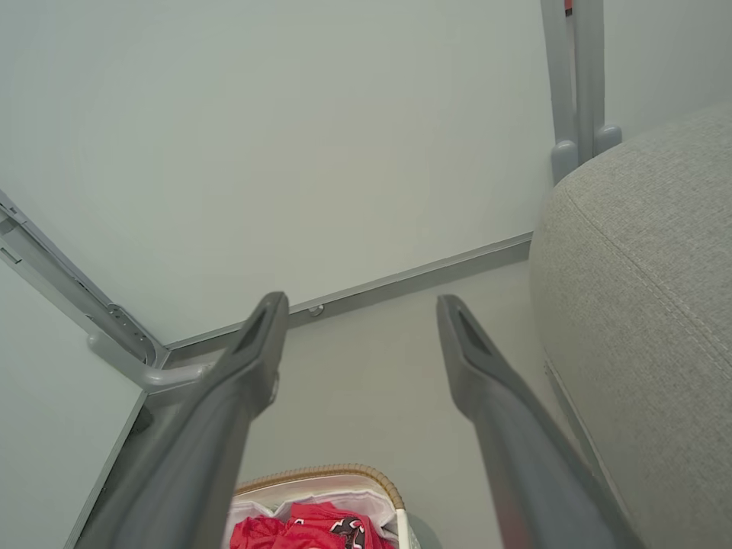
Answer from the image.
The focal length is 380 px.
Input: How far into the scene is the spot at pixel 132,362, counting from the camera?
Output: I'd estimate 0.749 m.
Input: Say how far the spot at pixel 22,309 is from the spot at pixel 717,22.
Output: I'd say 1.153 m.
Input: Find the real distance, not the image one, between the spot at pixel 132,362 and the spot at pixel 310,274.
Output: I'd say 0.415 m.
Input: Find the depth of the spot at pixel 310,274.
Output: Approximately 0.768 m.
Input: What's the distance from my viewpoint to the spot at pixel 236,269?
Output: Close to 0.758 m.
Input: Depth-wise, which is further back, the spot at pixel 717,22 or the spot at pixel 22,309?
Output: That would be the spot at pixel 22,309.
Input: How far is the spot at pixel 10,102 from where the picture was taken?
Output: That's 0.542 m.
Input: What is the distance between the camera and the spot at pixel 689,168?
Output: I'd say 0.289 m.
